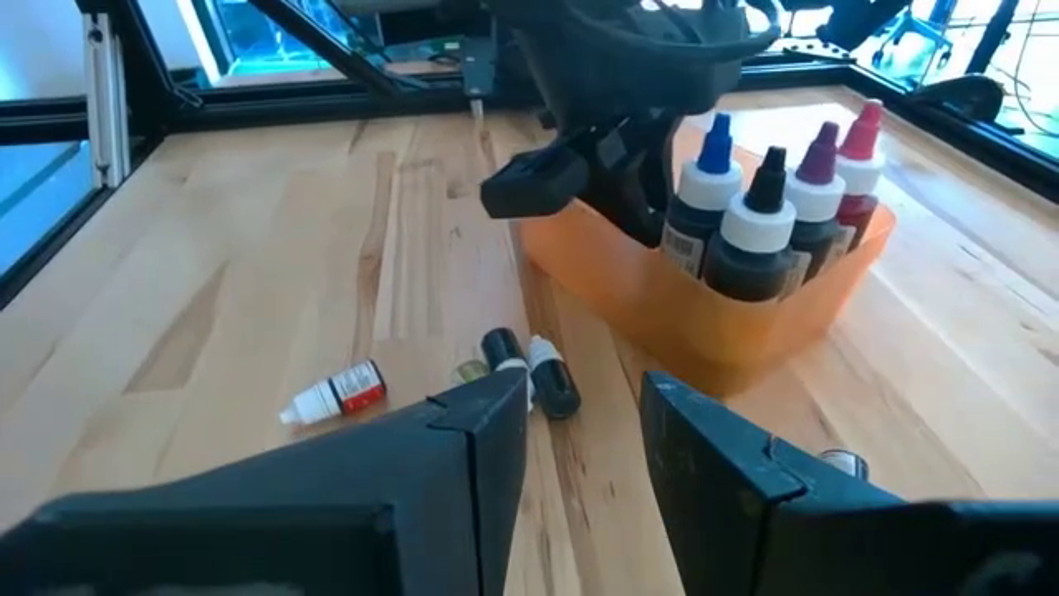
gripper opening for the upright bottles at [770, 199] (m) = 0.03
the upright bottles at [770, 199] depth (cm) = 22
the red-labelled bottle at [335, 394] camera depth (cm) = 25
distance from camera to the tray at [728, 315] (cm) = 23
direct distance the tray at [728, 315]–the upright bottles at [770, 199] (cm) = 5
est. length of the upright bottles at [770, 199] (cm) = 6
